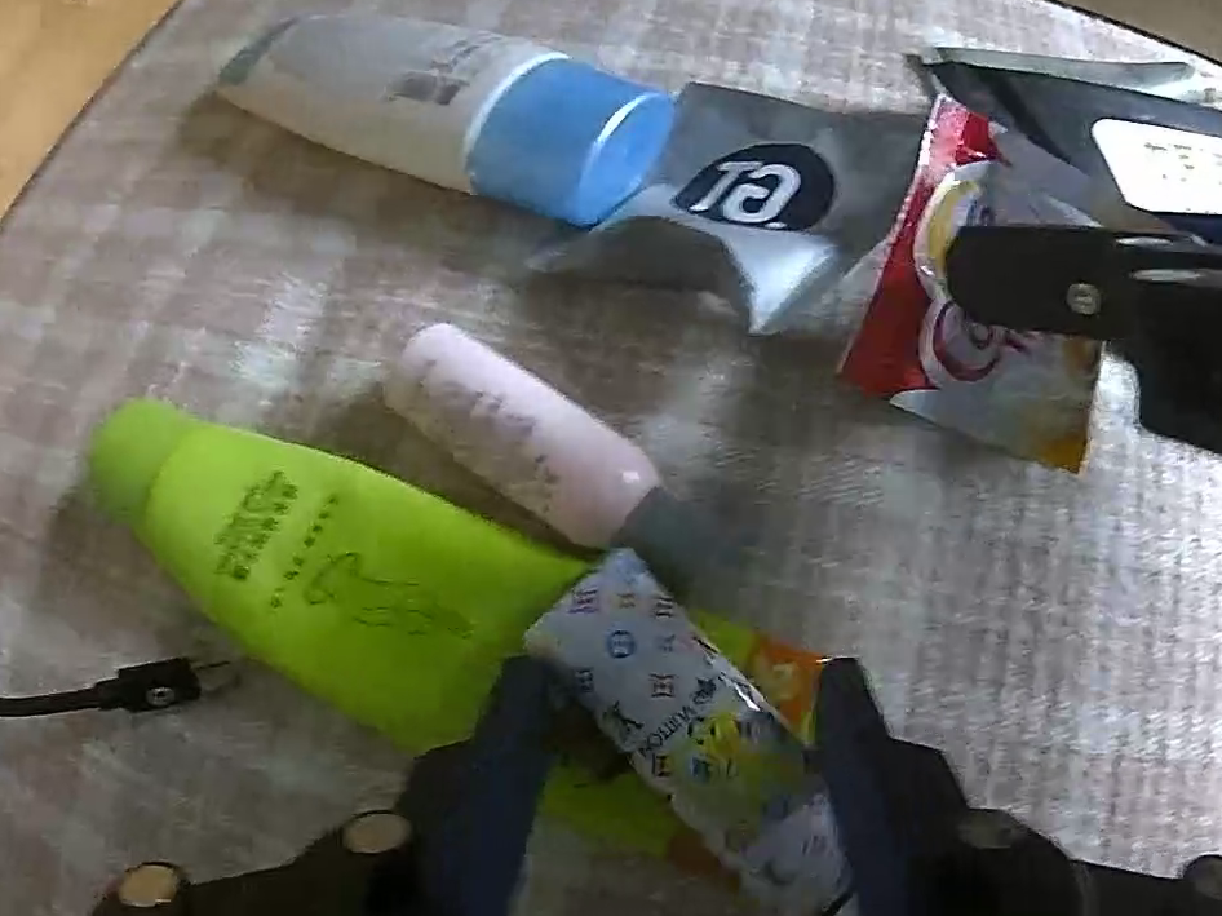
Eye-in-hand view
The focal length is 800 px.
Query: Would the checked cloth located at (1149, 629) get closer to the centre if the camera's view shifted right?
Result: Yes.
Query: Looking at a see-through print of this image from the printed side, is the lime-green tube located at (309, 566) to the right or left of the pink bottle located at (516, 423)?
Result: Left.
